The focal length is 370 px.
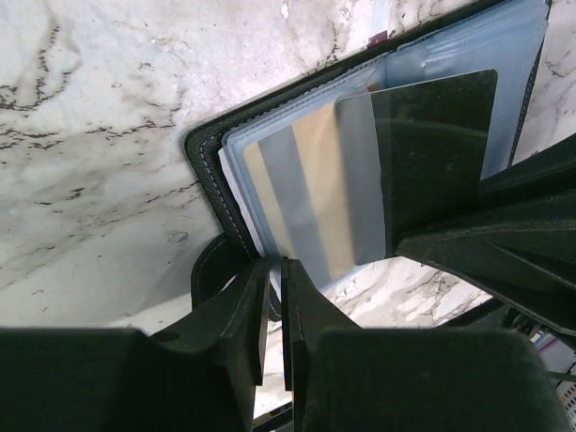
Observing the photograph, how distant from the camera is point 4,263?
0.105 meters

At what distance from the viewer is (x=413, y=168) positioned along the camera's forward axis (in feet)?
0.479

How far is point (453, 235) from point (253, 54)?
0.102 metres

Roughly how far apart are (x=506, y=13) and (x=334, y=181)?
89 millimetres

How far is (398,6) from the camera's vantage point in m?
0.124

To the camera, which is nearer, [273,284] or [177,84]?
[177,84]

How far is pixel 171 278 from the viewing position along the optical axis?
13.7 centimetres

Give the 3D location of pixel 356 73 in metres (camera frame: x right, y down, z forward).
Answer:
(0.023, -0.048, 0.125)

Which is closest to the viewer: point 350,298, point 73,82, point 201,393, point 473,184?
point 201,393

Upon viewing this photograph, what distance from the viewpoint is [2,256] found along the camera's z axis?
0.104m

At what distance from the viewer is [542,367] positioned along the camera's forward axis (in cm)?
3.1

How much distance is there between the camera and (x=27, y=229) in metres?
0.104

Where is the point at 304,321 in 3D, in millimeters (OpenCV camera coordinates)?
(4, 24, 82)

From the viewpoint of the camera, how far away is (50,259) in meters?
0.111

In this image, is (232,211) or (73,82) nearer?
(73,82)

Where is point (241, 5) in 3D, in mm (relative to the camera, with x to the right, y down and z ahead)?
(-13, -58, 101)

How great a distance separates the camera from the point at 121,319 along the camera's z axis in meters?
0.136

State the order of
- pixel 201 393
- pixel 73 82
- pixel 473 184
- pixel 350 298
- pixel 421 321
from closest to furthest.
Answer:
pixel 201 393
pixel 73 82
pixel 473 184
pixel 350 298
pixel 421 321

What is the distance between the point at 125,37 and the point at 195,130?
1.19 inches

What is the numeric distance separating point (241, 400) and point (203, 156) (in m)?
0.070

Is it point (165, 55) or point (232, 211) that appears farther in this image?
point (232, 211)

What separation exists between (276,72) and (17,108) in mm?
70
